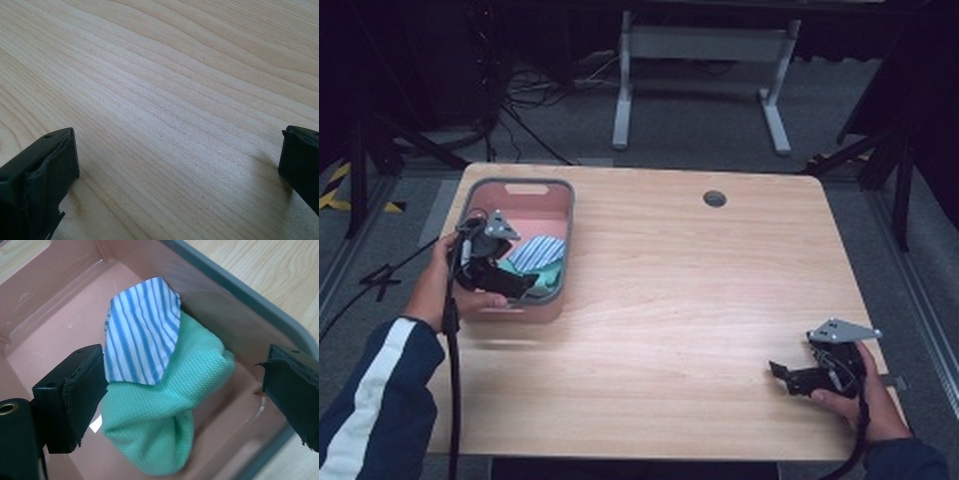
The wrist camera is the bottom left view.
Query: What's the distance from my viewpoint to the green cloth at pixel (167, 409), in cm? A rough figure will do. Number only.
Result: 15
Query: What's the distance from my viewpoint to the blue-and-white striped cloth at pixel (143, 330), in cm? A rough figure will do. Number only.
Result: 17
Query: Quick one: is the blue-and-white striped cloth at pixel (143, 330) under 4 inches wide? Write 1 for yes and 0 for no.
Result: 1
